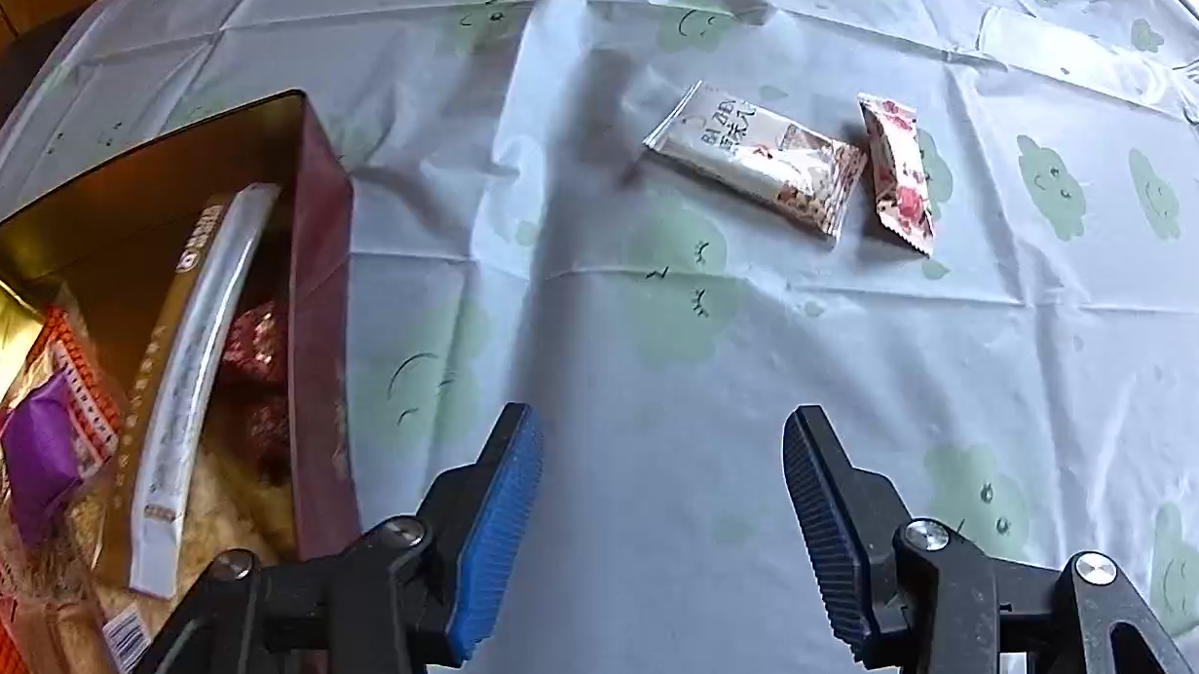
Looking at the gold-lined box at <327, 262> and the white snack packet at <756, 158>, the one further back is the white snack packet.
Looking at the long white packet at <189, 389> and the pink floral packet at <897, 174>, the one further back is the pink floral packet.
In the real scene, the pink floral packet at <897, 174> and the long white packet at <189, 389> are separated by 290 mm, point to point.
